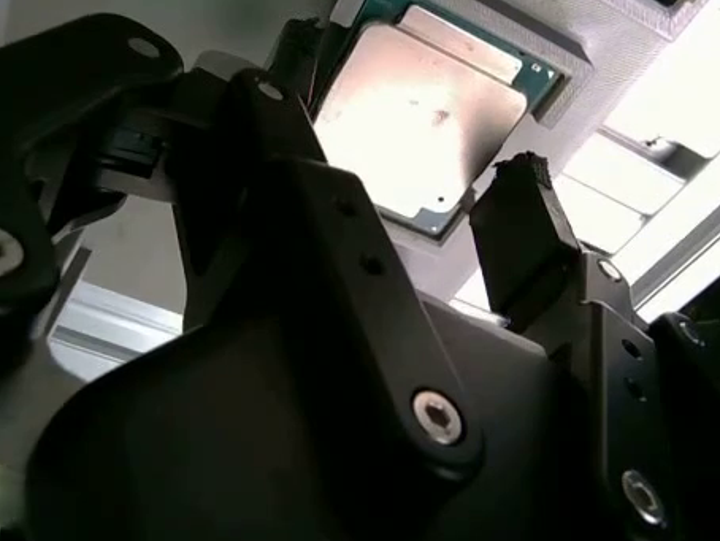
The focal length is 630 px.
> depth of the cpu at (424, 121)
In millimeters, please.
Roughly 143 mm from the viewpoint.
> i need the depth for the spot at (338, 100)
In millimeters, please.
Maybe 140 mm.
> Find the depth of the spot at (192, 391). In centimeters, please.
Roughly 6.8 cm from the viewpoint.
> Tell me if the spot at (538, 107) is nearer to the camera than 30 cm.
Yes
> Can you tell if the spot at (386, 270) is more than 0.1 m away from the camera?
No
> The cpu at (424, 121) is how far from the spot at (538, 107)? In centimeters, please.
approx 2.7 cm
